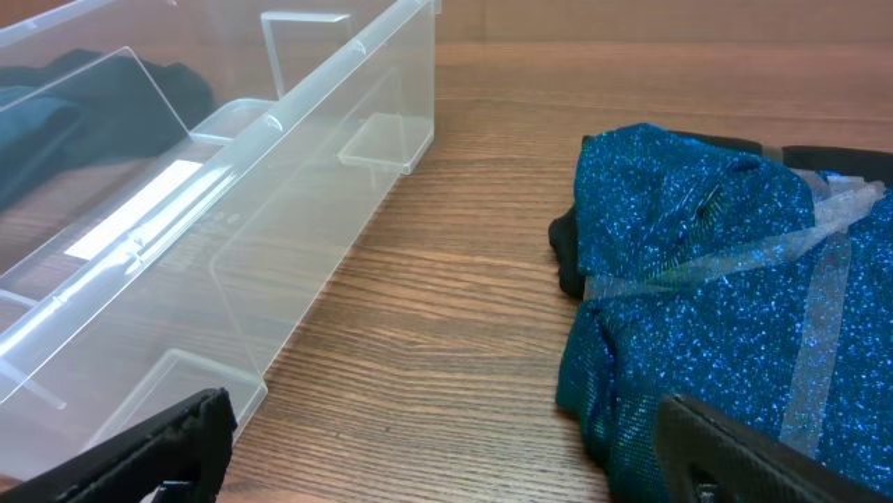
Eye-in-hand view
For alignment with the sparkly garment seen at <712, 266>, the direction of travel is right.
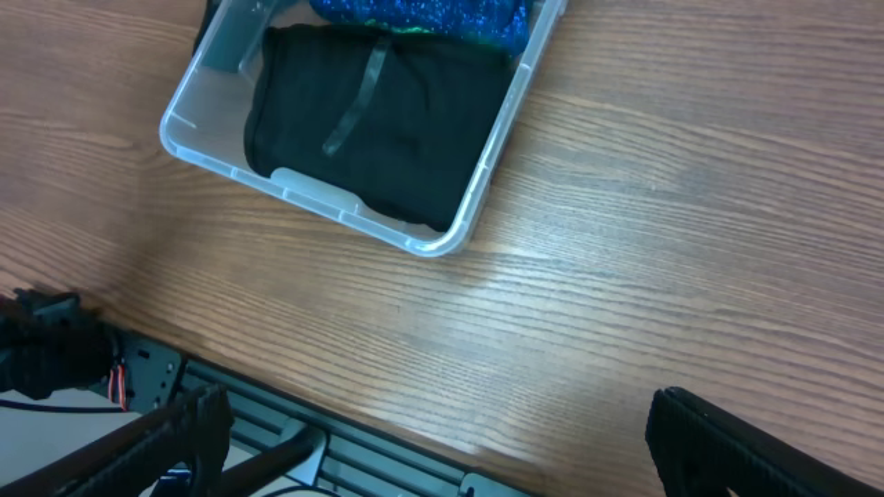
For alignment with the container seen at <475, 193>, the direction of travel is right.
